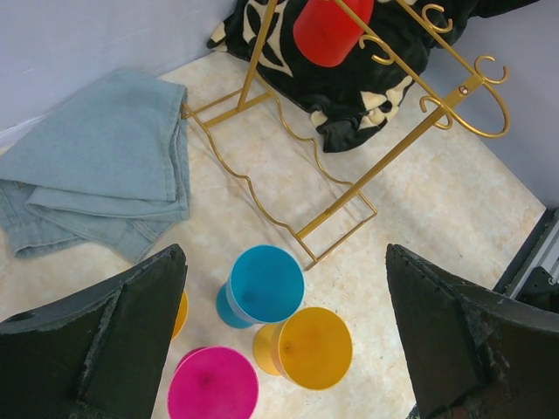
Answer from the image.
Which way should a virtual pan shift the view, right or left, so that the rack at (x=445, y=104) drifts toward the edge?

Left.

With the gripper at the image centre, which of its sides is more likely to bump the grey-blue cloth at (x=98, y=174), left or right?

Left.

